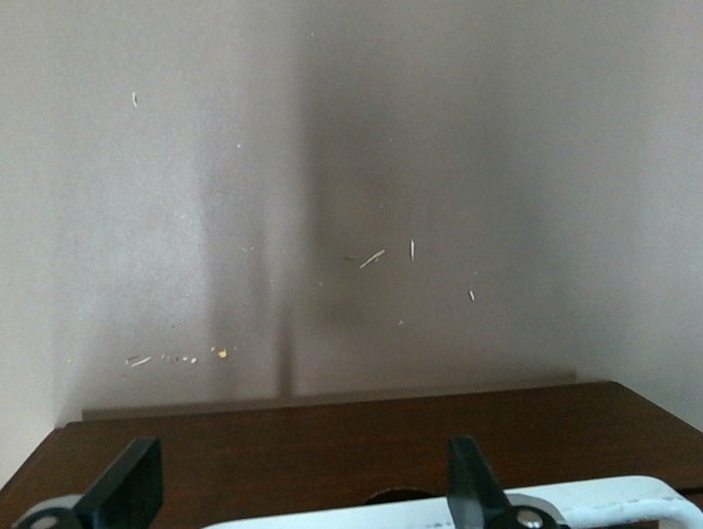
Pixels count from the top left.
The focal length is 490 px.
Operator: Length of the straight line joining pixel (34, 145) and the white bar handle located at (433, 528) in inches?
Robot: 10 in
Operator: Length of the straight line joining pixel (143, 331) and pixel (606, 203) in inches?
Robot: 11 in
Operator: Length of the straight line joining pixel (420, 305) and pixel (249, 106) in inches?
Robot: 6 in
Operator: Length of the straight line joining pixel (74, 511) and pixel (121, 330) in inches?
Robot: 7 in
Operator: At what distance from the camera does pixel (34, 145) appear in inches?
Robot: 9 in
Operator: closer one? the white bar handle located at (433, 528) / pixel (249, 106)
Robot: the white bar handle located at (433, 528)
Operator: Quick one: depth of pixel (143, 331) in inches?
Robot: 10 in
